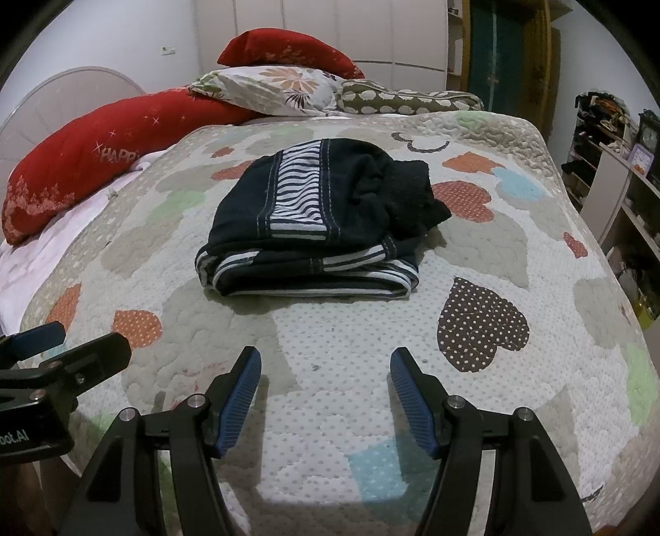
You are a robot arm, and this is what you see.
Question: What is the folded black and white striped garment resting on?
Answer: The quilt on the bed

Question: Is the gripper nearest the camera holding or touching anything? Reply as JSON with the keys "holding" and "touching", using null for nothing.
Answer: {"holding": null, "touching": null}

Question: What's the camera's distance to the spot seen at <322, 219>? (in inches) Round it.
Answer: 6 inches or so.

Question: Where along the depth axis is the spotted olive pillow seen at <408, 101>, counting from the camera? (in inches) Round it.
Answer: Roughly 20 inches from the viewpoint.

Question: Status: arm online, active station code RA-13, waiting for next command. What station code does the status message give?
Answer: RA-13

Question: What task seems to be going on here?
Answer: Folding clothes on a bed

